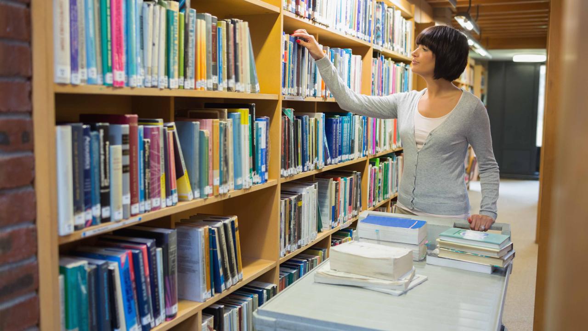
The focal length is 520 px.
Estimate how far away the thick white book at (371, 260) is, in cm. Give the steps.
Edges: (329, 253), (412, 266)
True span ≈ 26.9 cm
Apparent span = √((412 - 329)² + (266 - 253)²) = 84 px
Depth = focal length · true span / apparent span = 520 · 26.9 / 84 = 166.5 cm
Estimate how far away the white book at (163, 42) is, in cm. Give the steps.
Edges: (161, 6), (162, 88)
True span ≈ 27.1 cm
Apparent span = √((162 - 161)² + (88 - 6)²) = 82 px
Depth = focal length · true span / apparent span = 520 · 27.1 / 82 = 171.9 cm
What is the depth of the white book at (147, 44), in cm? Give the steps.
Edges: (147, 2), (147, 87)
True span ≈ 26.9 cm
Apparent span = 87 - 2 = 85 px
Depth = focal length · true span / apparent span = 520 · 26.9 / 85 = 164.6 cm
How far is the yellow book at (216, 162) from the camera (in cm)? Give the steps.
Edges: (216, 119), (215, 195)
True span ≈ 29.5 cm
Apparent span = √((216 - 215)² + (195 - 119)²) = 76 px
Depth = focal length · true span / apparent span = 520 · 29.5 / 76 = 201.8 cm
